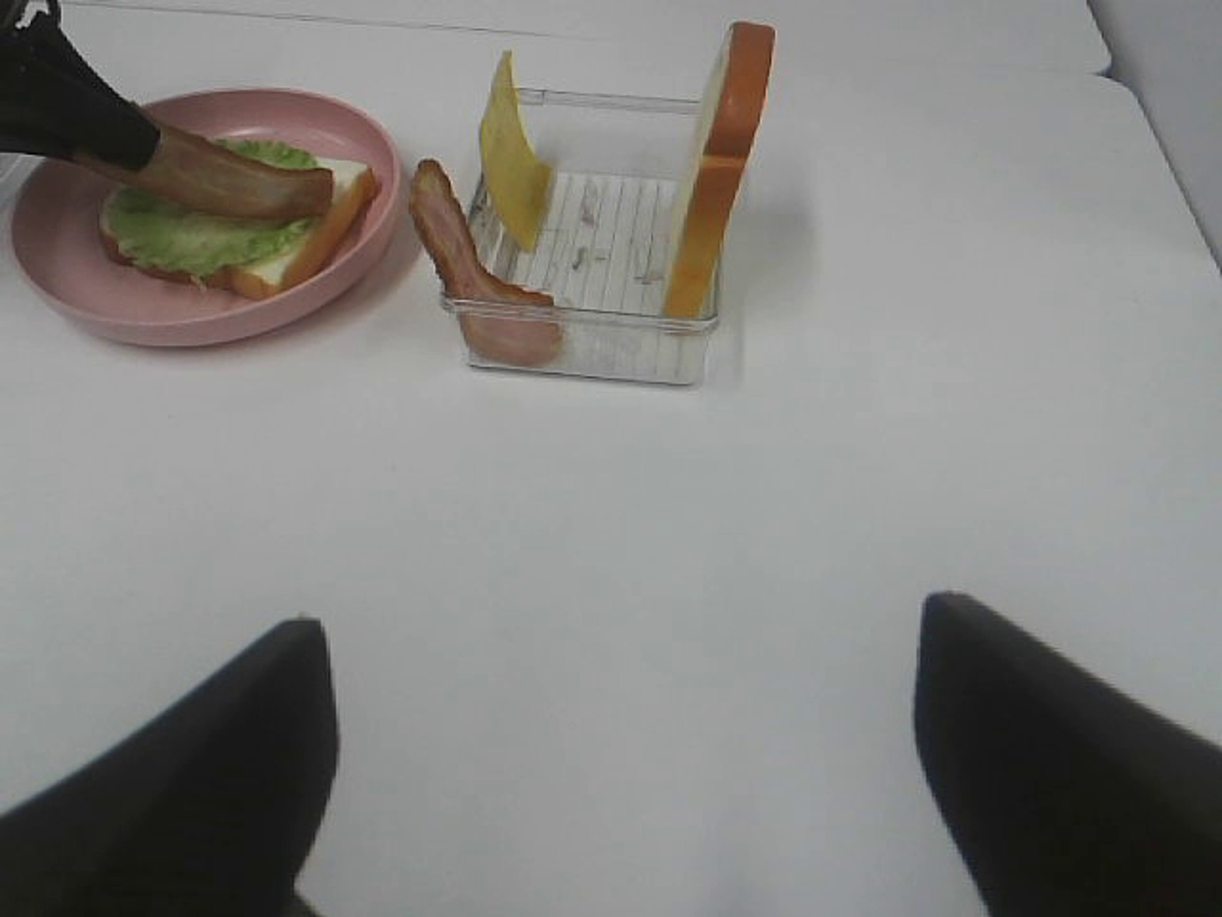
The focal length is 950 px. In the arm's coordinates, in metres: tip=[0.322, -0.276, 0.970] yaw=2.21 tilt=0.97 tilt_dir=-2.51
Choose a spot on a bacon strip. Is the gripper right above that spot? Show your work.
Bacon strip: pixel (197, 172)
Going straight down, the gripper lands: below the image
Gap right in the image ≈ -0.195 m
Gap up in the image ≈ 0.333 m
Image right, in the arm's axes = (cos(yaw), sin(yaw)) = (cos(2.21), sin(2.21)) = (-0.597, 0.803)
Image up, in the arm's axes = (-sin(yaw), cos(yaw)) = (-0.803, -0.597)
Move = gap right × image right + gap up × image up = -0.195 × (-0.597, 0.803) + 0.333 × (-0.803, -0.597) = (-0.151, -0.355) m
Goal = tip + move = (0.322, -0.276) + (-0.151, -0.355) = (0.171, -0.631) m
Length of the move = √((-0.151)² + (-0.355)²) = 0.386 m
Lined up (within 0.02 m)? 0.386 ≥ 0.02, so no
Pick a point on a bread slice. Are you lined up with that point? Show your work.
Bread slice: pixel (736, 90)
Going straight down, the gripper lands: below the image
Gap right in the image ≈ 0.060 m
Gap up in the image ≈ 0.300 m
Image right, in the arm's axes = (cos(yaw), sin(yaw)) = (cos(2.21), sin(2.21)) = (-0.597, 0.803)
Image up, in the arm's axes = (-sin(yaw), cos(yaw)) = (-0.803, -0.597)
Move = gap right × image right + gap up × image up = 0.060 × (-0.597, 0.803) + 0.300 × (-0.803, -0.597) = (-0.277, -0.131) m
Goal = tip + move = (0.322, -0.276) + (-0.277, -0.131) = (0.045, -0.407) m
Length of the move = √((-0.277)² + (-0.131)²) = 0.306 m
Lined up (within 0.02 m)? 0.306 ≥ 0.02, so no
